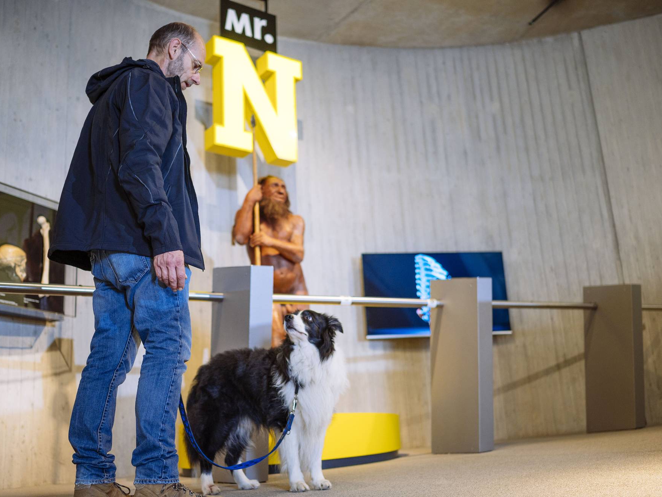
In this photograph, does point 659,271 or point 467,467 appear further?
point 659,271

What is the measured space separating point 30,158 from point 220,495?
2605 mm

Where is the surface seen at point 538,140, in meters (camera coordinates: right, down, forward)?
(2.01, -1.04, 5.95)

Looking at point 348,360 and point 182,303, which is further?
point 348,360

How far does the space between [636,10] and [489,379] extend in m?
4.05

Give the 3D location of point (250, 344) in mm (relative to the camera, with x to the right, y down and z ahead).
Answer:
(-367, 435, 2758)

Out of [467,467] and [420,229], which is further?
[420,229]

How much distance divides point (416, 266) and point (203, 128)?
7.26ft

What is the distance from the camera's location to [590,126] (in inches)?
230

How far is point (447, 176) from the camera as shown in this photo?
233 inches

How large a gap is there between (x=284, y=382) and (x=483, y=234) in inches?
149

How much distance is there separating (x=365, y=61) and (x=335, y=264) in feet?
6.76

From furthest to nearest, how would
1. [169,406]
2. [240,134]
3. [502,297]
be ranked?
[502,297]
[240,134]
[169,406]

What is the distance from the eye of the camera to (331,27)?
5.62m

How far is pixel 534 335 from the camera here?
18.4 feet

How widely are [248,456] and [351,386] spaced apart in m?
2.60

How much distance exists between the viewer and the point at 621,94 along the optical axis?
18.9 feet

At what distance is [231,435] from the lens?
98.5 inches

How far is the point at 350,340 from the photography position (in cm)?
536

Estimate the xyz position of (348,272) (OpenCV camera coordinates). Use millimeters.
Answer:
(156, 215, 5515)

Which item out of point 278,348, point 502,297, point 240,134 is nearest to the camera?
point 278,348

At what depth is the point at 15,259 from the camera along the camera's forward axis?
11.5ft

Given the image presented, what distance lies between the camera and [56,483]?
356 cm
